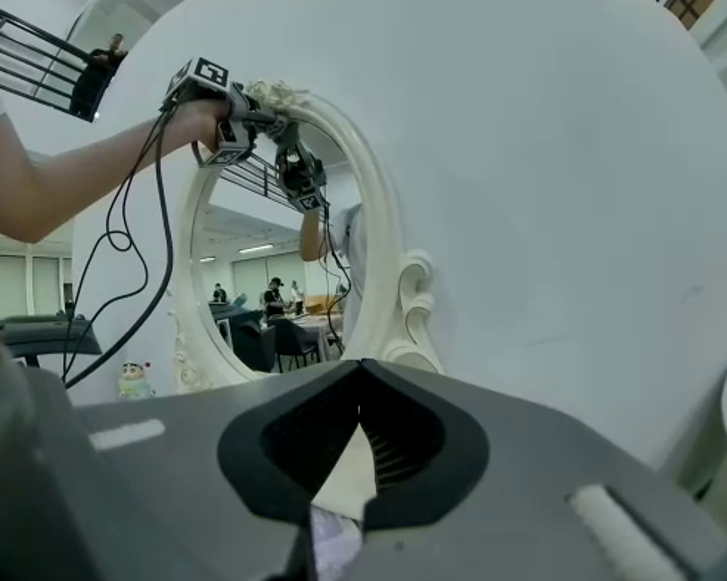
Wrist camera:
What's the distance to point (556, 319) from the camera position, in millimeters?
284 mm
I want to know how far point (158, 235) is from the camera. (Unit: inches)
18.0 in
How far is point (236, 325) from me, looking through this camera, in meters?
1.117 m
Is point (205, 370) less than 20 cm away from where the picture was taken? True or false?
false
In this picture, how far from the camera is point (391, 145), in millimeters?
305 mm
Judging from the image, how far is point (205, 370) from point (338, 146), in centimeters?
55.4 cm
